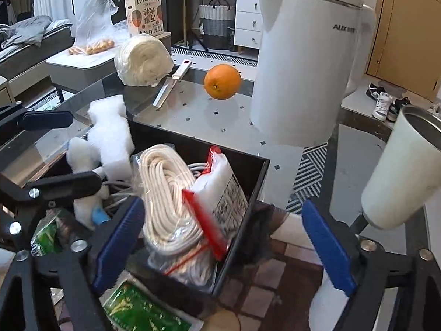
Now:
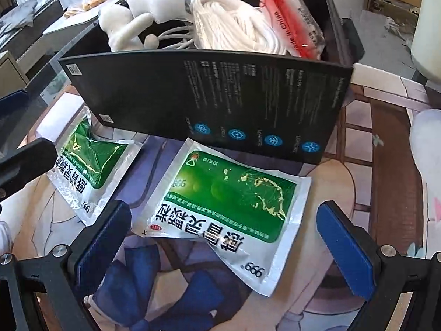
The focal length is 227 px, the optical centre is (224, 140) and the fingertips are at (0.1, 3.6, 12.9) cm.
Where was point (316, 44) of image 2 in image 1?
[226, 237]
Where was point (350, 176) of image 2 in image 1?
[238, 326]
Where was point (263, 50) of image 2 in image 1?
[182, 231]
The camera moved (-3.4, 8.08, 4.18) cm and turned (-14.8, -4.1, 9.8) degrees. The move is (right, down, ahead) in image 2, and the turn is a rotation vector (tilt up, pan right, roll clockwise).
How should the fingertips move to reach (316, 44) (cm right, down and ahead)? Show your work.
Match in image 1: (226, 237)
Lens distortion: too large to triangulate
Depth ≈ 11.8 cm
Right of the camera ≈ 5.5 cm
Down from the camera ≈ -5.7 cm
From the fingertips = (right, down, depth) − fingertips = (5.5, -5.7, 11.8) − (0.1, 3.6, 12.9) = (5.4, -9.3, -1.1) cm
Would the fingertips close on that exact spot? no
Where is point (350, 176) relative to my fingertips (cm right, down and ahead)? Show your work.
Match in image 1: (238, 326)
Lens distortion: significant, but it mostly cancels in the depth
Without the rotation = (238, 326) rotated by (14.8, 4.1, -9.8) degrees = (274, 240)
Shift in x = 274 − 350 = -76 px
Pixels from centre = 274 − 224 = 50 px
Depth = (focal length × move right − pixels from centre × move ahead) ÷ shift = (227 × (-3.4) − 50 × 4.18) ÷ (-76) = (-771.8 − 209) ÷ (-76) = -980.8 ÷ (-76) = 12.9 cm
Right of the camera ≈ 8.2 cm
Down from the camera ≈ 2.3 cm
From the fingertips = (right, down, depth) − fingertips = (8.2, 2.3, 12.9) − (0.1, 3.6, 12.9) = (8.1, -1.3, 0.0) cm
Would the fingertips close on that exact spot? no
